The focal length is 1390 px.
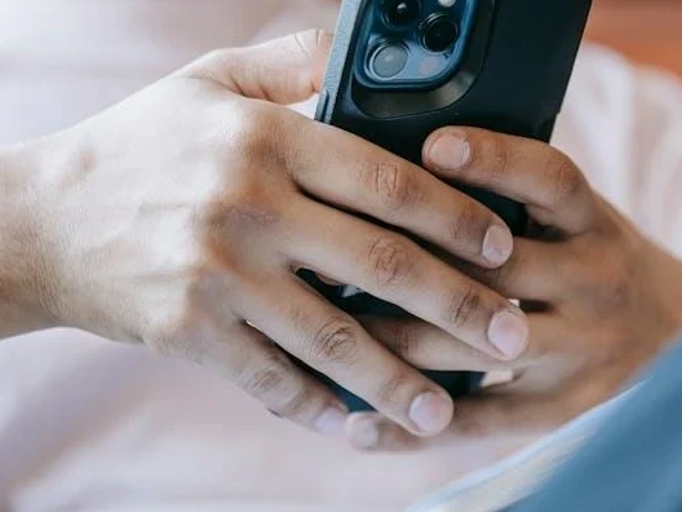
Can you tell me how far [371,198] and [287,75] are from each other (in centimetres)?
8

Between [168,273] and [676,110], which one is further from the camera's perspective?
[676,110]

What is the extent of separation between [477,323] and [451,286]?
2cm

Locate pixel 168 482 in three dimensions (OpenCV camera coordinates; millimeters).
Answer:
(-91, 120, 734)

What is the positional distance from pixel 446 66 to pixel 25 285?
0.66 ft

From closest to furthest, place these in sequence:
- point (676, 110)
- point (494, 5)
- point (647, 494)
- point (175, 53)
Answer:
point (647, 494) < point (494, 5) < point (175, 53) < point (676, 110)

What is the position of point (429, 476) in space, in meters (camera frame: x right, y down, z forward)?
(0.05, 0.12, 0.78)

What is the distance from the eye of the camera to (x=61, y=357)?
73 centimetres

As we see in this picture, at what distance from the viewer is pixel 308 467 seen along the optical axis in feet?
2.48

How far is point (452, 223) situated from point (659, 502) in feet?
0.73

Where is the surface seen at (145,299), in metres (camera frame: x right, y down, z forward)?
(-0.08, 0.02, 0.55)

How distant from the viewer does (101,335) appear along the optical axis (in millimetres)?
595

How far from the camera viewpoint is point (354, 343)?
1.81 ft

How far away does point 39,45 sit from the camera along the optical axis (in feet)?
2.67

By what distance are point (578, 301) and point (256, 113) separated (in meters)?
0.19

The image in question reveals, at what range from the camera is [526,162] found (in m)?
0.55

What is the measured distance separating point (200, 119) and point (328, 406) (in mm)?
143

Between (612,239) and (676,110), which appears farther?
(676,110)

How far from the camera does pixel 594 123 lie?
958 millimetres

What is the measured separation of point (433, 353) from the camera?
0.58 meters

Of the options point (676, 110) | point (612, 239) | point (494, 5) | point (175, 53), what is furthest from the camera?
point (676, 110)

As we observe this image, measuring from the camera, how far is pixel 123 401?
2.45 ft
